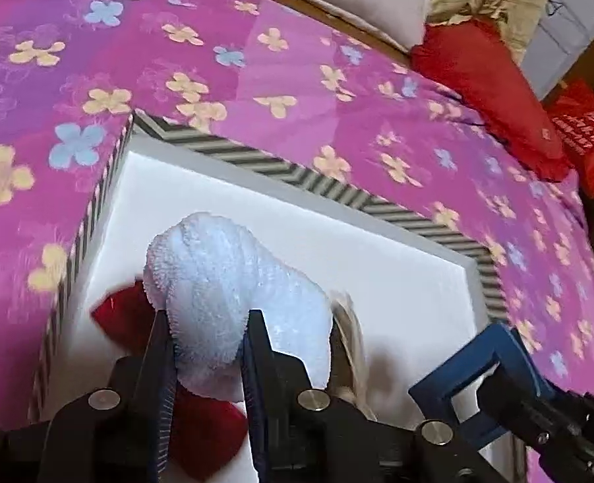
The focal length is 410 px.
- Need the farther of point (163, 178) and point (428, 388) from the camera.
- I think point (163, 178).
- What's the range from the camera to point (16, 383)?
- Point (16, 383) sits about 14.9 cm away.
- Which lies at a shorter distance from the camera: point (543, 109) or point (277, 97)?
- I'd say point (277, 97).
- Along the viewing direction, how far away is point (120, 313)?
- Roughly 18.4 cm from the viewpoint.
